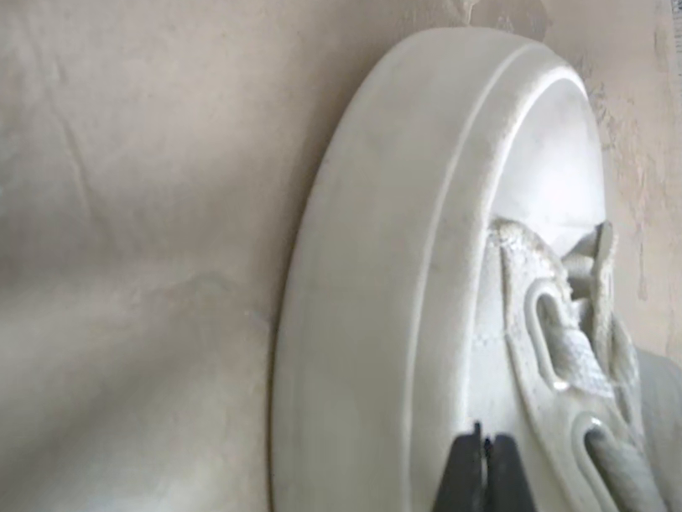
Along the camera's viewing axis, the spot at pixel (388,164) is 4.8 in out.
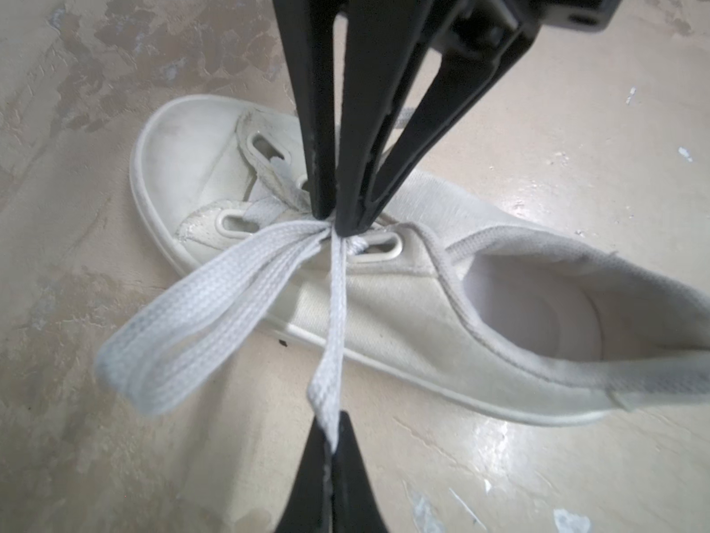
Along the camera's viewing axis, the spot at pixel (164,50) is 7.8 in out.
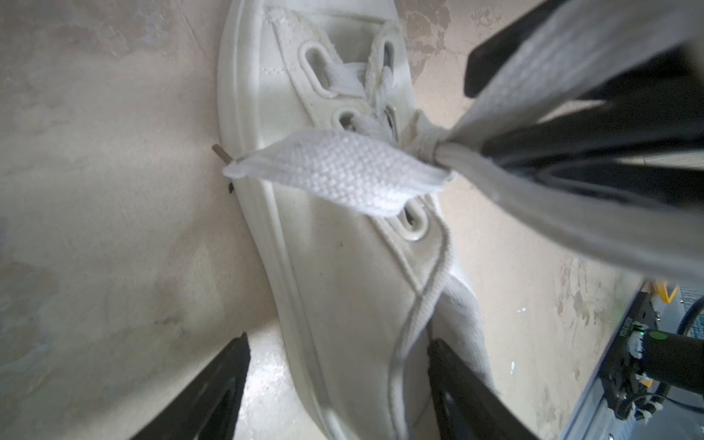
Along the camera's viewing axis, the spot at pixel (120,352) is 4.1 in out.
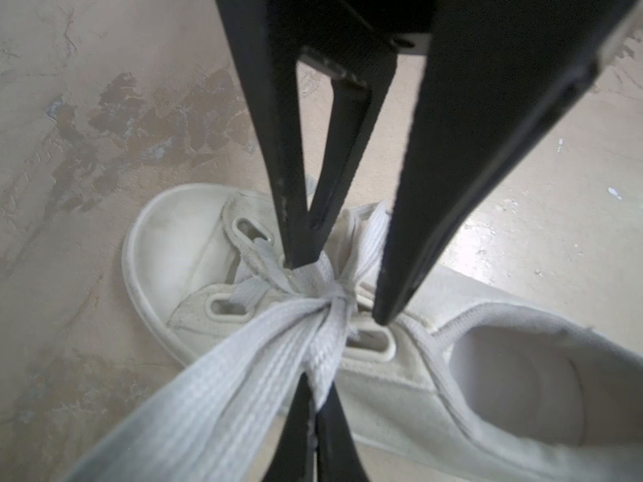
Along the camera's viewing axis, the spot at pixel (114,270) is 6.9 in out.
